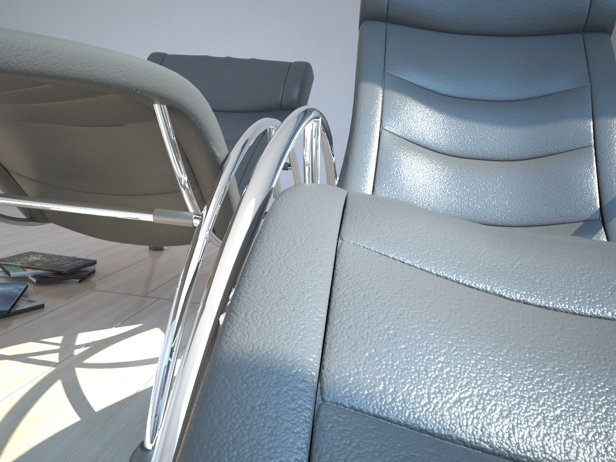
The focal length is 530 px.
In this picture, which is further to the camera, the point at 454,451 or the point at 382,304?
the point at 382,304

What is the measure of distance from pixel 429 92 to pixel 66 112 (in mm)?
912

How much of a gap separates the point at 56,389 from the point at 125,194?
0.50 m

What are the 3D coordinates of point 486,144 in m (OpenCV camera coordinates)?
(0.46, -0.22, 1.37)

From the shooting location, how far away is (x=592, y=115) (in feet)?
4.39

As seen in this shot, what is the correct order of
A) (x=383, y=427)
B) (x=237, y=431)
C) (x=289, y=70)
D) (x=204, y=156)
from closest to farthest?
(x=237, y=431)
(x=383, y=427)
(x=204, y=156)
(x=289, y=70)

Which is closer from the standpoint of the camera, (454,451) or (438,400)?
(454,451)

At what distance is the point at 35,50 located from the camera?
0.62 m

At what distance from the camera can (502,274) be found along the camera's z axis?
1.58 ft

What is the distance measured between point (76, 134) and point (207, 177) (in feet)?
1.00

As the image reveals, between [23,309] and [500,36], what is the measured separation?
5.51 ft

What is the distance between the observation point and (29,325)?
1.58m

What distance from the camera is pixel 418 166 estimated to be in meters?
1.32

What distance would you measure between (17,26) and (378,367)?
4.93 metres

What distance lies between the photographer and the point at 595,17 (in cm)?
149

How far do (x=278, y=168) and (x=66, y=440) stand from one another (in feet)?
2.39

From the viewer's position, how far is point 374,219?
1.72 feet

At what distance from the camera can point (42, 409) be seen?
1.12 meters

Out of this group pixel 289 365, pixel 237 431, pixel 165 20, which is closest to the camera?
pixel 237 431

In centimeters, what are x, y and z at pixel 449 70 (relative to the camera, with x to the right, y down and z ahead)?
(39, -45, 149)

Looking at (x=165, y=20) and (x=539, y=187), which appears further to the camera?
(x=165, y=20)

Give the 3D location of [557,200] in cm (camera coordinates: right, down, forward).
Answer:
(58, -7, 125)

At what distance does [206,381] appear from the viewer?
1.09ft
